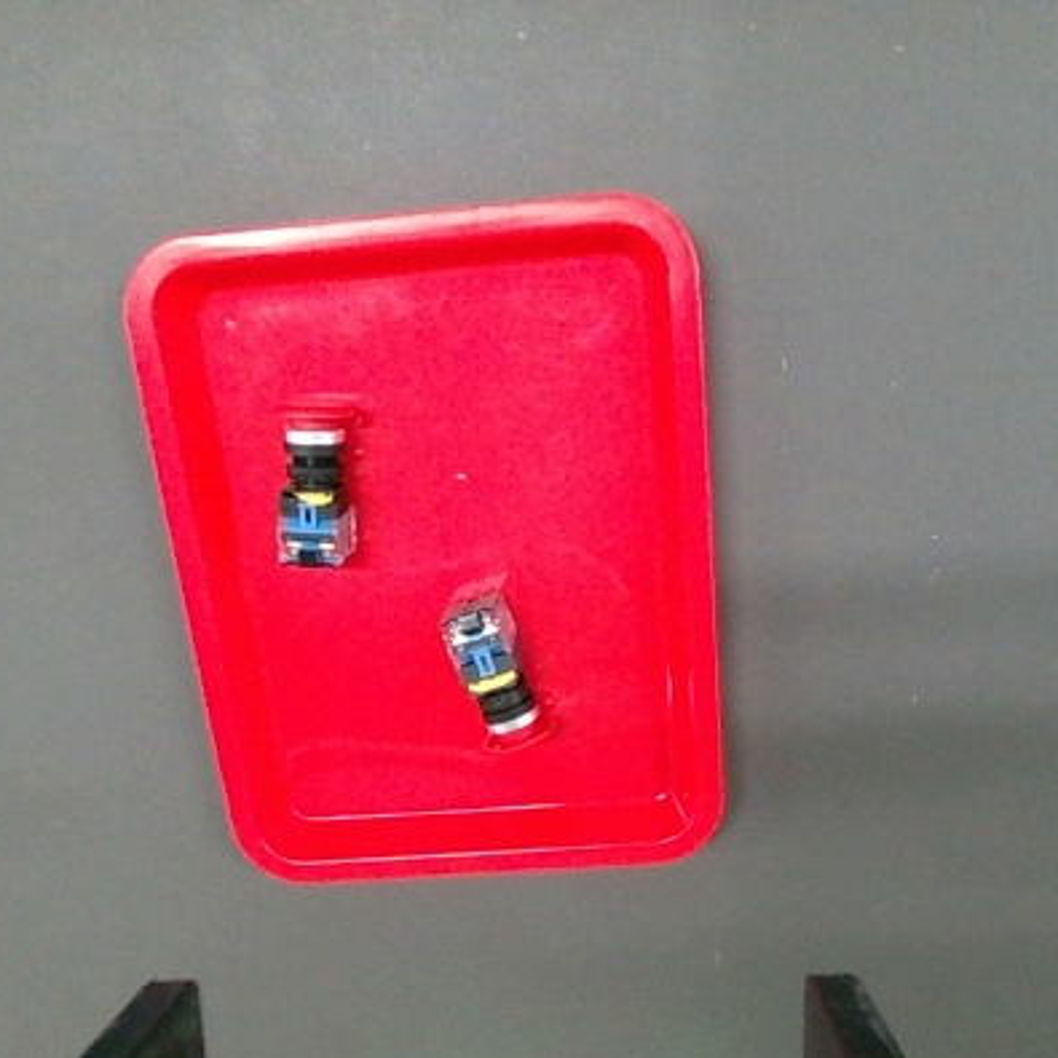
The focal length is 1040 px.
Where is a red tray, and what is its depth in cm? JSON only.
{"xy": [515, 346], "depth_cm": 50.3}
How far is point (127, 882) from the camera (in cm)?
60.8
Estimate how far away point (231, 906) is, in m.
0.610
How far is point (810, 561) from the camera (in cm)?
53.2
